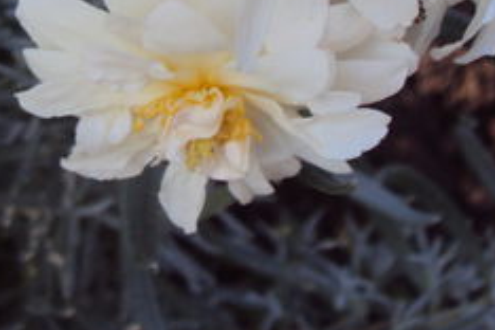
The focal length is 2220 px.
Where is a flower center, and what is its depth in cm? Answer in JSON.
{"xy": [197, 121], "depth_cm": 24.9}
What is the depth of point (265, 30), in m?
0.237
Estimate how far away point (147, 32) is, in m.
0.247
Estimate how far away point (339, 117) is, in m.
0.244
